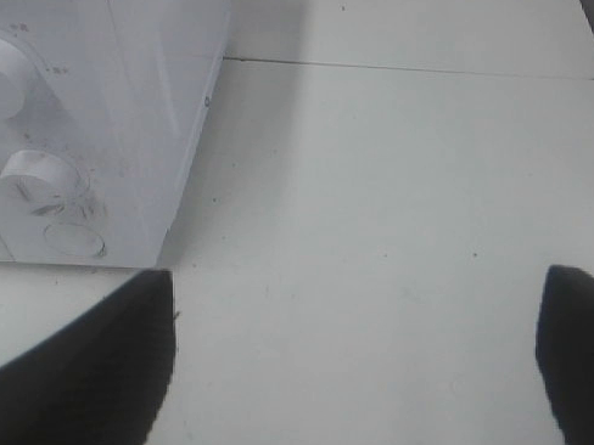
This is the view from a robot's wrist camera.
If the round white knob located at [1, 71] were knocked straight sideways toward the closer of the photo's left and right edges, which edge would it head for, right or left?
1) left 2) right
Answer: 1) left
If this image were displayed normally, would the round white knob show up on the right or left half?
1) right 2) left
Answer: 2) left
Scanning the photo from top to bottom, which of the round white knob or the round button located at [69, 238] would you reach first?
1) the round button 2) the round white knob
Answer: 2) the round white knob
